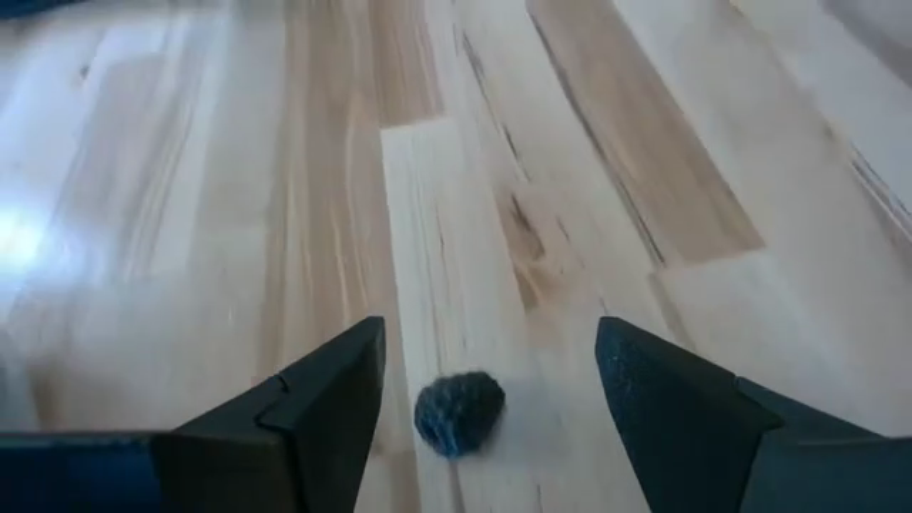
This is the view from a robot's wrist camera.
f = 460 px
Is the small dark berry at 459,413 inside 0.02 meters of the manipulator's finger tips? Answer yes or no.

No

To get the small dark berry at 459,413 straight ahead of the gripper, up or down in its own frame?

Down

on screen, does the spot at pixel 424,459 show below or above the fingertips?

Below

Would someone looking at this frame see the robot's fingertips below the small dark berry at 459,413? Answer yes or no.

No

